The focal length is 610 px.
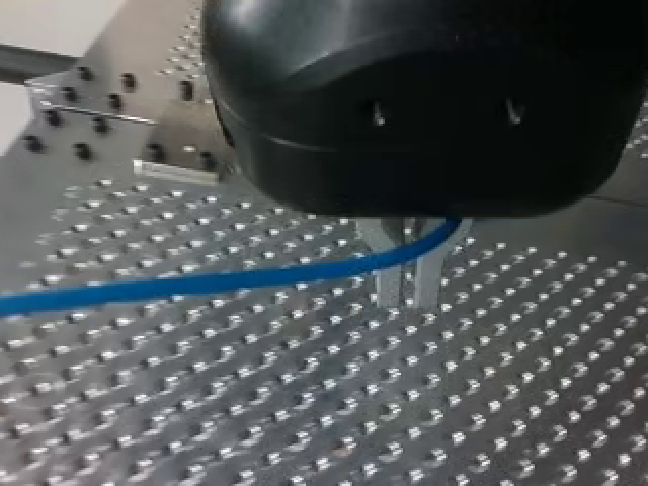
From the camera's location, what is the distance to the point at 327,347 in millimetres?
301

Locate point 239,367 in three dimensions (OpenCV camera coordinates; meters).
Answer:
(-0.039, 0.058, 0.285)

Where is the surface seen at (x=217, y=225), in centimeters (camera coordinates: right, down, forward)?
(-6.0, -1.0, 35.5)

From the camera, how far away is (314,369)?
28.9 centimetres

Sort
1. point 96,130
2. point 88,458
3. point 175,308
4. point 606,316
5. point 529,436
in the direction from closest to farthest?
1. point 88,458
2. point 529,436
3. point 175,308
4. point 606,316
5. point 96,130

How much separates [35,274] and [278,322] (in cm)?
12.1

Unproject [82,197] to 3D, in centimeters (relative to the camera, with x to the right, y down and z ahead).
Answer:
(-13.6, -2.5, 35.8)

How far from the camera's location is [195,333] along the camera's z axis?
0.296 metres

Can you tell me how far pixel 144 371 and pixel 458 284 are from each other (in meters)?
0.173

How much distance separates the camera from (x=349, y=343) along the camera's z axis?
304 millimetres

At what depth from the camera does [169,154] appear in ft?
1.281

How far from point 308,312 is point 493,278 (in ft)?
0.381

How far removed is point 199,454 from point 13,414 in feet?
0.251

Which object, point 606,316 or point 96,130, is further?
point 96,130

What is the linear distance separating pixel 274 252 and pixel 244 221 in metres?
0.030

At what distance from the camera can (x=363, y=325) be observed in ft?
1.034

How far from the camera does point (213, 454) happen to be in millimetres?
252

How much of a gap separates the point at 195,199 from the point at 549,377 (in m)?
0.222

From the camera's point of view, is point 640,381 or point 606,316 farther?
point 606,316

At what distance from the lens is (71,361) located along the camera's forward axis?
0.277 metres

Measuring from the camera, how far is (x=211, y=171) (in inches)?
15.16

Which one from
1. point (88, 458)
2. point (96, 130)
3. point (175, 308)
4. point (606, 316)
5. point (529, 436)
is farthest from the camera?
point (96, 130)
